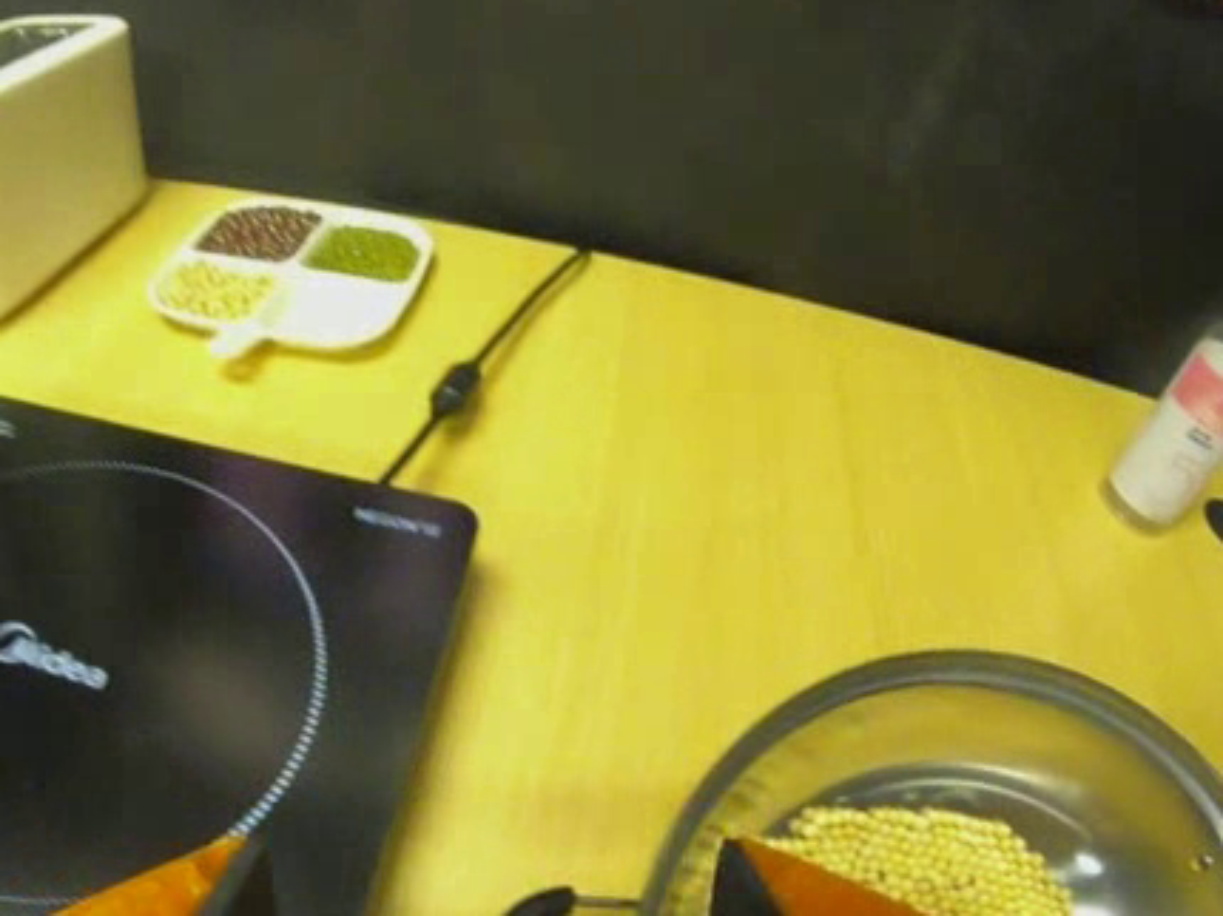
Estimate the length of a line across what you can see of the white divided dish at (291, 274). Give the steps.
Physical span ≈ 17.3 cm
Edges: (148, 286), (429, 265)
Span in the image = √((429 - 148)² + (286 - 265)²) = 282 px
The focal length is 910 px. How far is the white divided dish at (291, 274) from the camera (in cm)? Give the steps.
Distance from the camera = focal length · physical span / span in the image = 910 · 17.3 / 282 = 55.8 cm
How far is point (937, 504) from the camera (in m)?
0.46
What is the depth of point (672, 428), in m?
0.48
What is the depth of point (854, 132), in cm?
49.2
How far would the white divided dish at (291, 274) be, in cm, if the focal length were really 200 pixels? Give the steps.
Distance from the camera = focal length · physical span / span in the image = 200 · 17.3 / 282 = 12.3 cm
